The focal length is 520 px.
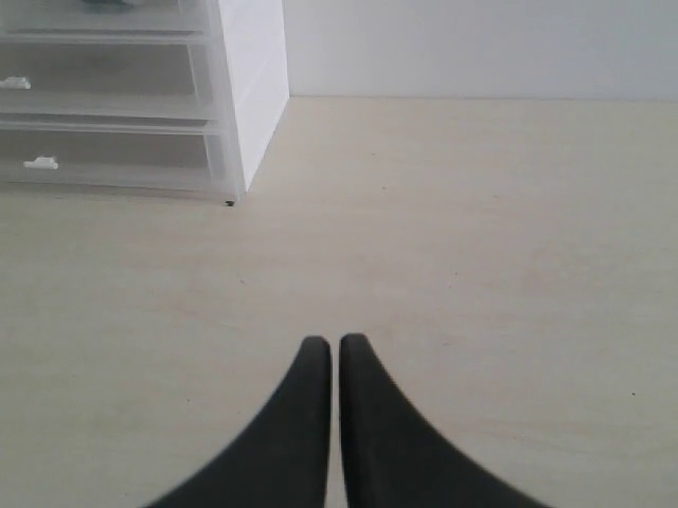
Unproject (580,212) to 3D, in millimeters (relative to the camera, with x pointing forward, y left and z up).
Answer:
(453, -209, 18)

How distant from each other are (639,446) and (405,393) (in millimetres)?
125

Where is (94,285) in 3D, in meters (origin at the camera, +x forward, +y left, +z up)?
(0.389, 0.179, -0.039)

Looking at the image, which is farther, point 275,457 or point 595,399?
point 595,399

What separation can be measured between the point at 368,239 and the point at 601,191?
0.23 meters

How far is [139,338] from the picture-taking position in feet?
1.14

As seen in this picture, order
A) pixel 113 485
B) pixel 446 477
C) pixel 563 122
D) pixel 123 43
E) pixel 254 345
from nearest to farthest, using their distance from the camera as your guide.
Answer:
pixel 446 477
pixel 113 485
pixel 254 345
pixel 123 43
pixel 563 122

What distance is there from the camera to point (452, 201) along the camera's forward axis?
471 millimetres

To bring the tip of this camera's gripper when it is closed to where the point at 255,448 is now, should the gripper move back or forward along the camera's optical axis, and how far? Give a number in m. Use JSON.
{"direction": "back", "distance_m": 0.046}

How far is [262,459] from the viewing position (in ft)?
0.23

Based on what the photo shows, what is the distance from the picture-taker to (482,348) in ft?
1.09

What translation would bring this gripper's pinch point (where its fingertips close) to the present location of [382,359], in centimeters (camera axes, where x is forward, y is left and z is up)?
(20.8, -2.9, -4.8)

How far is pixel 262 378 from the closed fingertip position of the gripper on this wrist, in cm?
21.1

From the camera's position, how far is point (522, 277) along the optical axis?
38.7 cm

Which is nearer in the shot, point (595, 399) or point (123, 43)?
point (595, 399)

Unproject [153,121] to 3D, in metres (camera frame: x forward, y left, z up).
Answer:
(0.440, 0.154, 0.094)

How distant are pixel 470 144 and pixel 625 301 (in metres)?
0.25

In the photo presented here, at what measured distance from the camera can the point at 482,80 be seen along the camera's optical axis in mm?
638

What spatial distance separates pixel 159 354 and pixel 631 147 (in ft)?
1.62

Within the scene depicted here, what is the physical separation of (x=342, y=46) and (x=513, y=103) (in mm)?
220

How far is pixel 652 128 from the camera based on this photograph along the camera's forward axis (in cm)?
57.9

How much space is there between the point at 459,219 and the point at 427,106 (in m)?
0.24

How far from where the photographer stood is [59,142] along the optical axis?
0.46 m

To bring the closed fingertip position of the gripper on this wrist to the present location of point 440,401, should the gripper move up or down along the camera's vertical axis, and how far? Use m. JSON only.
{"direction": "down", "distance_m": 0.066}

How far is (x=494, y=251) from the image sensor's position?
412mm

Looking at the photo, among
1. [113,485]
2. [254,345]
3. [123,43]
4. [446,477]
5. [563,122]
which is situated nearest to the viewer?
[446,477]

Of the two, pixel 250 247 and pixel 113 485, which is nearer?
pixel 113 485
